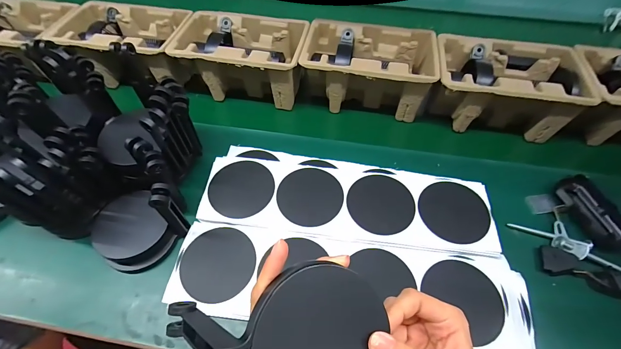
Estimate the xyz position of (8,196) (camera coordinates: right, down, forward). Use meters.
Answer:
(-0.329, 0.025, 0.323)

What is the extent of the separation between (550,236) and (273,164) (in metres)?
0.407

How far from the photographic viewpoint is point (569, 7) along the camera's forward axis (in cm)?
123.8

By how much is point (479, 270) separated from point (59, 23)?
32.07 inches

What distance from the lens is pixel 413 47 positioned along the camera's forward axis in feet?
1.705

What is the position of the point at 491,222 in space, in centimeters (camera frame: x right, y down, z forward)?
(24.5, 6.6, 40.2)

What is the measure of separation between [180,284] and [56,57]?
30.0 centimetres

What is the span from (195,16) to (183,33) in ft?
0.174

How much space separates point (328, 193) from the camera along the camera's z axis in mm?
430

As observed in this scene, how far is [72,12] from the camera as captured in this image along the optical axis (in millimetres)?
576

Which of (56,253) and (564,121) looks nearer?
(56,253)

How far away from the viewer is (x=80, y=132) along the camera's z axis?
36.9 centimetres

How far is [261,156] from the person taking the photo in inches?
19.29

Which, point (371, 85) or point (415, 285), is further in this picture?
point (371, 85)

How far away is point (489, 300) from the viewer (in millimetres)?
355

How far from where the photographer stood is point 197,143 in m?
0.447

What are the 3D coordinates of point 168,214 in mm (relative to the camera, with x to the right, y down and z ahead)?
(-174, 49, 362)

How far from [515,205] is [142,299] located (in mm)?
543

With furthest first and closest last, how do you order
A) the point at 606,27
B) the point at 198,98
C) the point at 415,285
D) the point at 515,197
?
1. the point at 606,27
2. the point at 198,98
3. the point at 515,197
4. the point at 415,285

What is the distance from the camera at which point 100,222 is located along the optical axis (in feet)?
1.314

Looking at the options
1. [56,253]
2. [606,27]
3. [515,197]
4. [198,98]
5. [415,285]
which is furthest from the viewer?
[606,27]

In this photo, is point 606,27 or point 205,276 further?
point 606,27

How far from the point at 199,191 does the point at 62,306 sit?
213 mm
